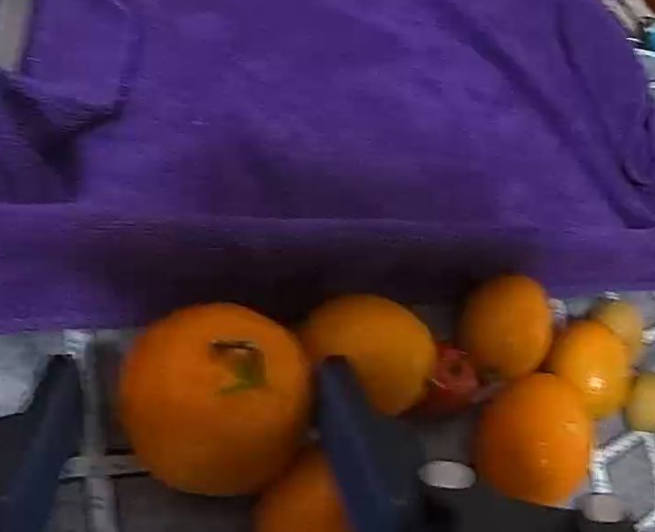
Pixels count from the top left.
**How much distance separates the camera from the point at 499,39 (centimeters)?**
about 25.6 cm

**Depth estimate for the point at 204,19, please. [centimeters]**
about 18.3 cm

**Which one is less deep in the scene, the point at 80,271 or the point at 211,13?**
the point at 80,271

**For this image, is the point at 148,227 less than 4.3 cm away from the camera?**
no

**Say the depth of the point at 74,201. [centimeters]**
about 13.3 cm

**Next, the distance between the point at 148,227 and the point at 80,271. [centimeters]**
about 1.7 cm

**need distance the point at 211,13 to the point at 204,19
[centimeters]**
about 0.5 cm

